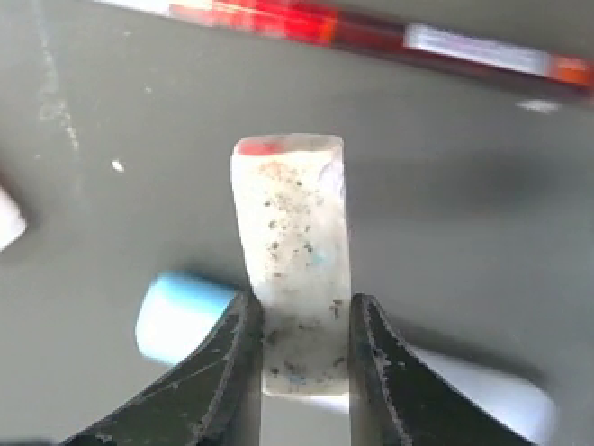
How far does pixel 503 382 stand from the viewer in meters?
0.200

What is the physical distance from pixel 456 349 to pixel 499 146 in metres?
0.063

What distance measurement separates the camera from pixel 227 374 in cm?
10.0

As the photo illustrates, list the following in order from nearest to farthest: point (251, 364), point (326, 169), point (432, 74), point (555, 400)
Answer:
1. point (251, 364)
2. point (326, 169)
3. point (432, 74)
4. point (555, 400)

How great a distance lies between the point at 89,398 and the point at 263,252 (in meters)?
0.118

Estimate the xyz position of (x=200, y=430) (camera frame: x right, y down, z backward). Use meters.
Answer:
(-0.011, 0.024, -0.082)

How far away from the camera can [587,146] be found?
173mm

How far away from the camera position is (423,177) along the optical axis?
18.0cm

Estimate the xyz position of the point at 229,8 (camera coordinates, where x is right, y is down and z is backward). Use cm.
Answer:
(-1.5, -4.8, -15.8)

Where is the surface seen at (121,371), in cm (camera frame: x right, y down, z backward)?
(-5.3, 4.5, -21.6)

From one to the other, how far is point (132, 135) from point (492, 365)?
0.121 m

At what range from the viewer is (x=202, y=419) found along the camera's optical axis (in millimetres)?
85

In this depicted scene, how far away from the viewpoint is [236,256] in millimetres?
194

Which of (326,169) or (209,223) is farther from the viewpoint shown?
(209,223)

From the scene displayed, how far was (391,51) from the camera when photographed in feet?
0.520

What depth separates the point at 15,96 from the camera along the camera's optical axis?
17.8 centimetres

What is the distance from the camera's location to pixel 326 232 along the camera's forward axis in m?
0.130

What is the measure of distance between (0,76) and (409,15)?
0.101 m

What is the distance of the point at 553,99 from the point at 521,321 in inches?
2.56

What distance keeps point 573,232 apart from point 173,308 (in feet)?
0.352

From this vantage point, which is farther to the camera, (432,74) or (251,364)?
(432,74)

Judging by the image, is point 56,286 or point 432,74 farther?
point 56,286

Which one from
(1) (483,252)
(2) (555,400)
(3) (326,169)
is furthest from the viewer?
(2) (555,400)
